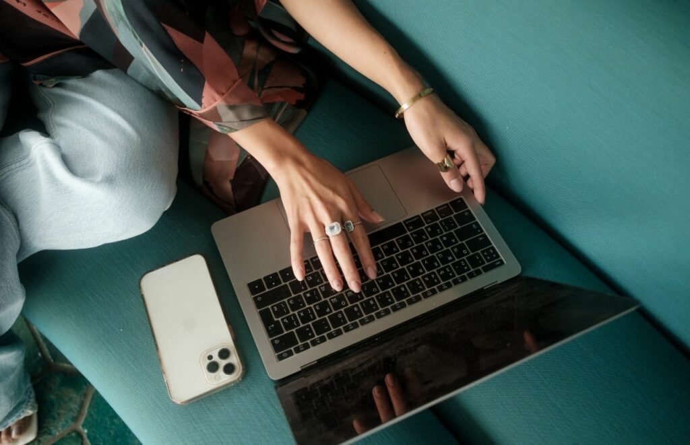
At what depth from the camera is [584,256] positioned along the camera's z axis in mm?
821

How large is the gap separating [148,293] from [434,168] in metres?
0.50

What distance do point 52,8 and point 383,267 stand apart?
600mm

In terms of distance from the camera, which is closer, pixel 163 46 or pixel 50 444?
pixel 163 46

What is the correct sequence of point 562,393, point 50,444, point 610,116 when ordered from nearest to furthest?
point 610,116 → point 562,393 → point 50,444

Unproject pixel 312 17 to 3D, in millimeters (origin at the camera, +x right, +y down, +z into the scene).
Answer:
(-52, -327, 781)

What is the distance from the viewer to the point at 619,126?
61 centimetres

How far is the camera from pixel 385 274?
74cm

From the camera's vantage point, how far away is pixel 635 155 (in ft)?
2.02

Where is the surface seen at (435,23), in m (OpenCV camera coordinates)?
(0.13, -0.29, 0.70)

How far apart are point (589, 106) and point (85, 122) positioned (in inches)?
28.3

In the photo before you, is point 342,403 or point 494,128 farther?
point 494,128

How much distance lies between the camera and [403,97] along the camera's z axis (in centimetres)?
76

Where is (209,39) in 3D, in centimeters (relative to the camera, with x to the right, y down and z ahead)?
(-20, -26, 71)

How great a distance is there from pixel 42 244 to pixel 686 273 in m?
0.94

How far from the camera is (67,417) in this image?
1134 millimetres

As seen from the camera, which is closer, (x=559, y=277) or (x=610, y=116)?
(x=610, y=116)

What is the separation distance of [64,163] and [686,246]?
0.87m

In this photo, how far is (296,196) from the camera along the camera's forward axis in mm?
737

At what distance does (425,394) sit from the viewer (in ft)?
2.07

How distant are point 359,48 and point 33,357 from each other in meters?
1.05

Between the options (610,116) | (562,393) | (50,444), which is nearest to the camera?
(610,116)

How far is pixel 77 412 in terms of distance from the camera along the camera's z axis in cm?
114
